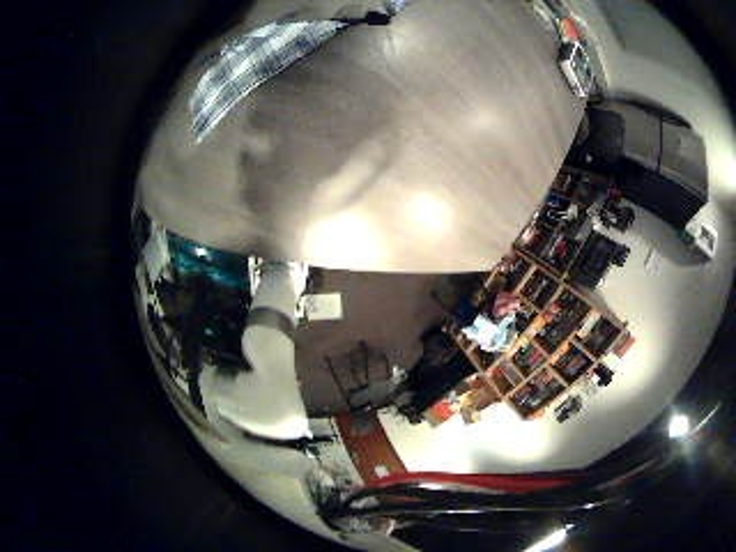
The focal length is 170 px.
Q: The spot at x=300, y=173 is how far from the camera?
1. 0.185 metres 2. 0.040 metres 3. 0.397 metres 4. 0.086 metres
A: 1.
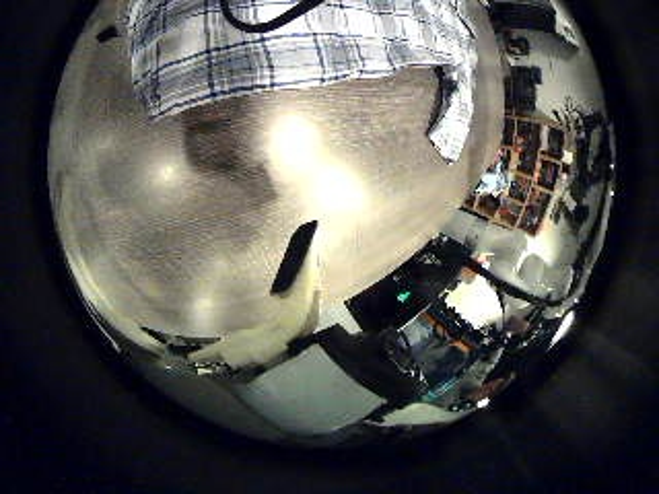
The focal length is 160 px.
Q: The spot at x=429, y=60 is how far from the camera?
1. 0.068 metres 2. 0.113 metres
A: 2.
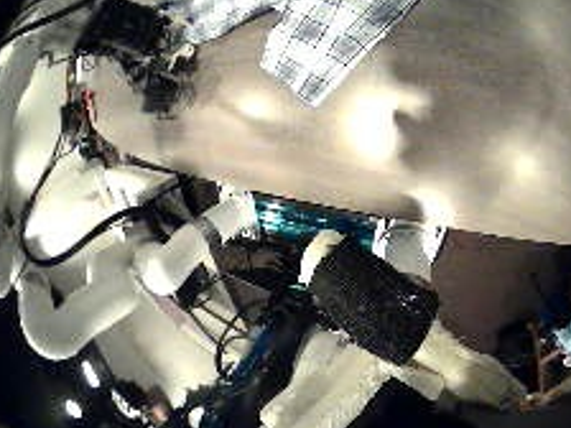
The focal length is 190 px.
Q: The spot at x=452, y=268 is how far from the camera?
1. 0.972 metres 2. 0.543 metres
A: 1.
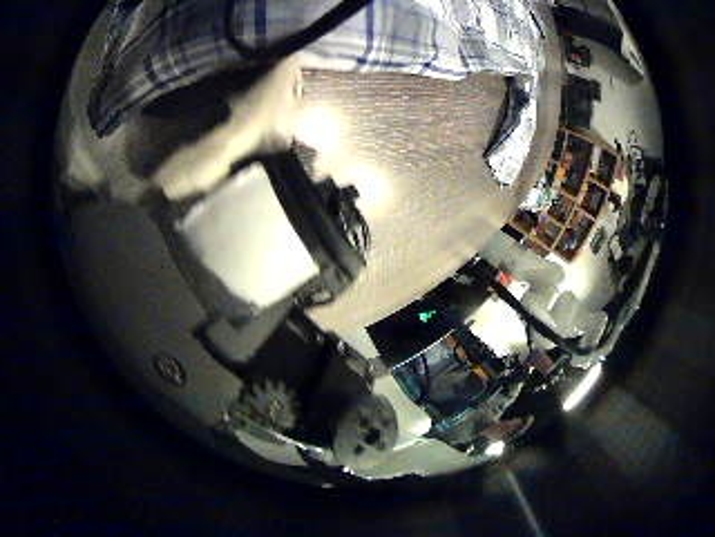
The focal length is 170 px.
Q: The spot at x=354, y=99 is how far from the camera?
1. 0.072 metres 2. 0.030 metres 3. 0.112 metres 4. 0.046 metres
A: 1.
